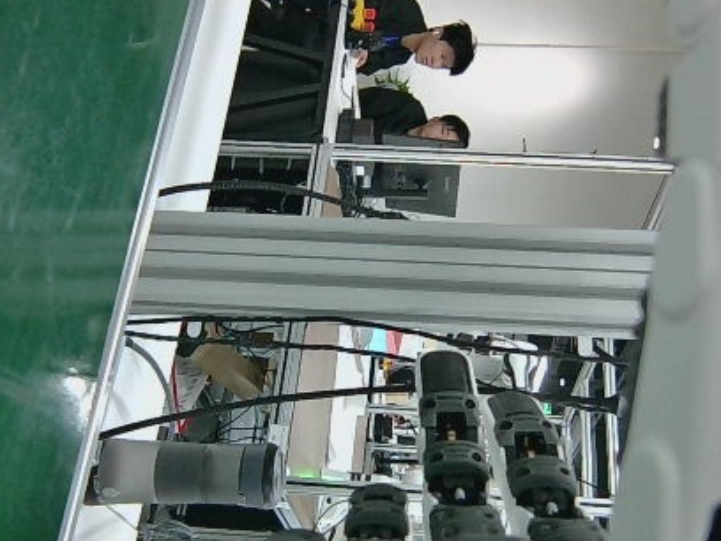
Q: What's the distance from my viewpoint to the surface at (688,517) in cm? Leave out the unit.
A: 6.6
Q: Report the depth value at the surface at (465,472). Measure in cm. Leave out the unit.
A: 19.2
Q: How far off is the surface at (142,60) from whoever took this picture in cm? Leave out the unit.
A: 33.5
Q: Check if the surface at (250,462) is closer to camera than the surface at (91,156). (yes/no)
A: no
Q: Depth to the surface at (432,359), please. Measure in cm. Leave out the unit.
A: 23.7
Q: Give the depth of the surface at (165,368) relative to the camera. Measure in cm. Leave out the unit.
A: 111.5
